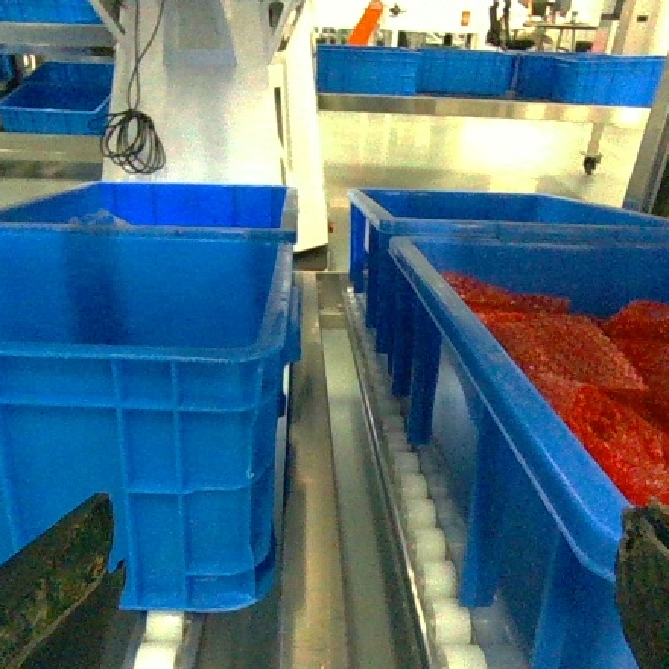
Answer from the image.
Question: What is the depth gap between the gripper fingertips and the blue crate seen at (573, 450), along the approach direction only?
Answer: 10.2 cm

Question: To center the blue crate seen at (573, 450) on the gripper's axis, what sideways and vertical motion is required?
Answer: Right: 8.5 cm / down: 6.4 cm

